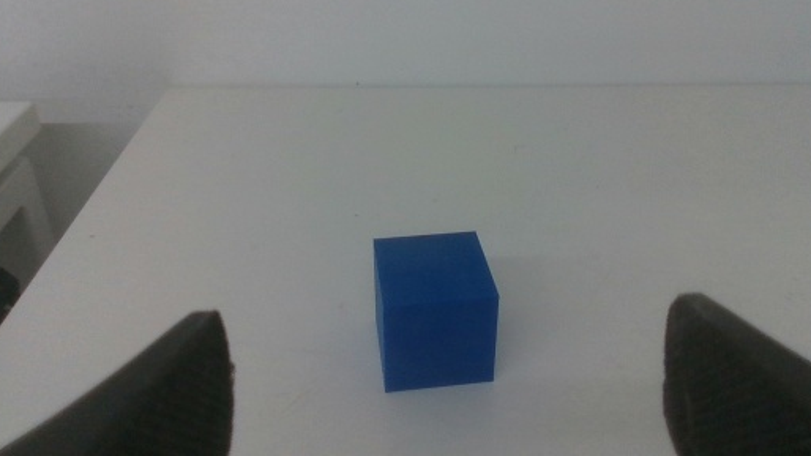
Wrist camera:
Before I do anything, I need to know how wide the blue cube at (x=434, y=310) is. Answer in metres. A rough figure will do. It measures about 0.05 m.
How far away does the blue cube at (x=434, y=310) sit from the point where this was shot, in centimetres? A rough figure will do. 31 cm, roughly.
